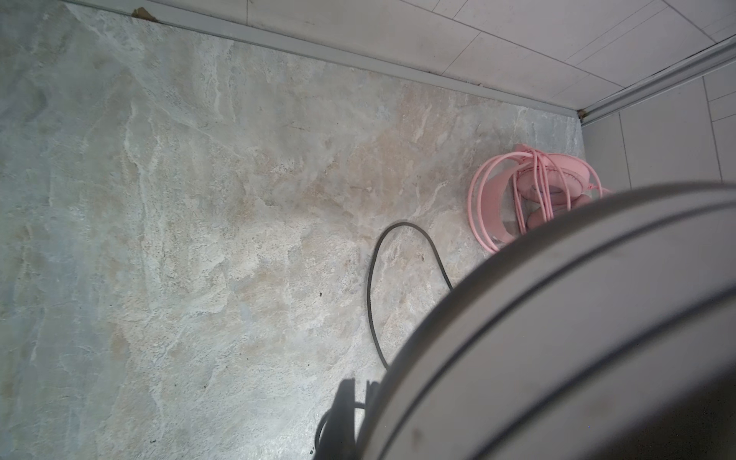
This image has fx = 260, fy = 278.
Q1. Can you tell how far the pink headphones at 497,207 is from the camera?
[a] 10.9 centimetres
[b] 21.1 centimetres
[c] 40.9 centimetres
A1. c

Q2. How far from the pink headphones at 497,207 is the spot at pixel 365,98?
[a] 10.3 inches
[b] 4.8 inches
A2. a

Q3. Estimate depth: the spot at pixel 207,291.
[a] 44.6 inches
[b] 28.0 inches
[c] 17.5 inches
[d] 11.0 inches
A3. d

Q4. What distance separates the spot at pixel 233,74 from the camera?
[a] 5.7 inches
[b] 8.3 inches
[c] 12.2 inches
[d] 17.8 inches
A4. c

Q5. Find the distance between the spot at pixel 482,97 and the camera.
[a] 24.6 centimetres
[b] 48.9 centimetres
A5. b

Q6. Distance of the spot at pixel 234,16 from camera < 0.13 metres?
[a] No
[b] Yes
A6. a

